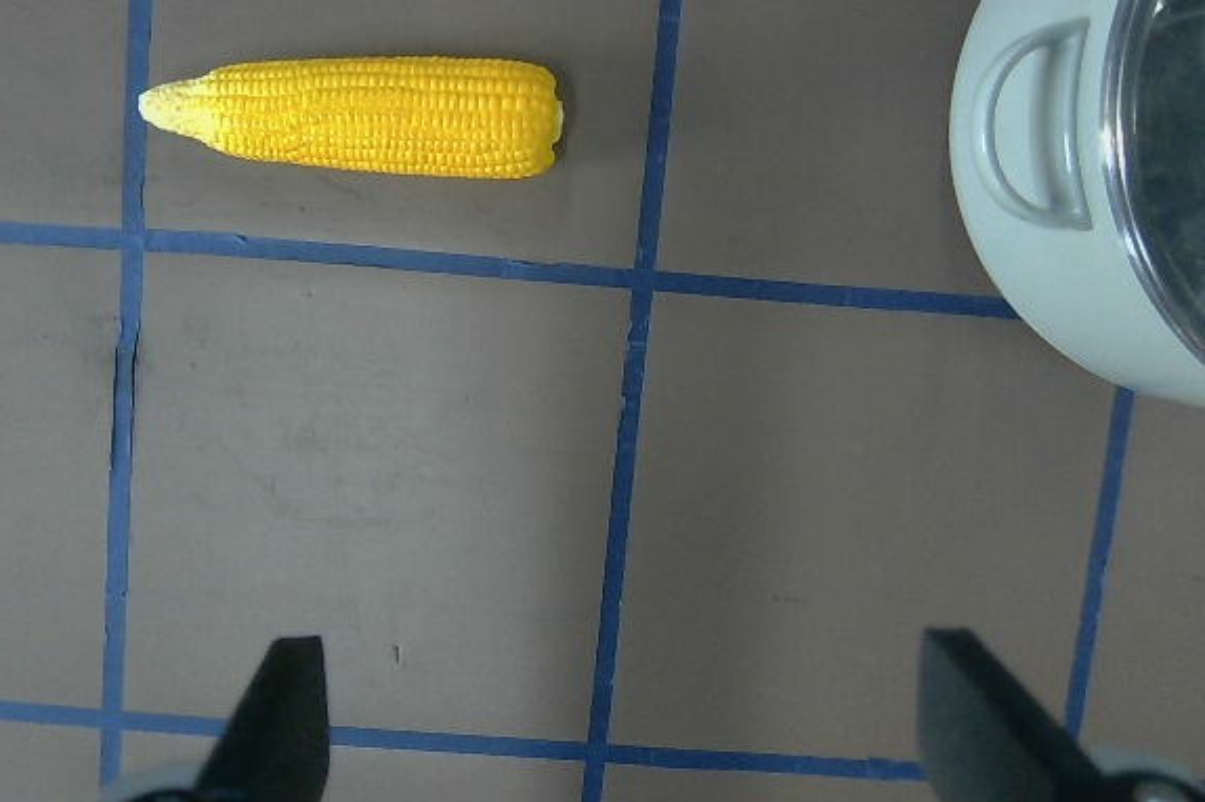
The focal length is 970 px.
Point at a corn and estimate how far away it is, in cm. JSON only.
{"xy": [381, 114], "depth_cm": 40.3}
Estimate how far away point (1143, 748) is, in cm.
48.8
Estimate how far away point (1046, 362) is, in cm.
46.5
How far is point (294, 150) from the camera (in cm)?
41.3
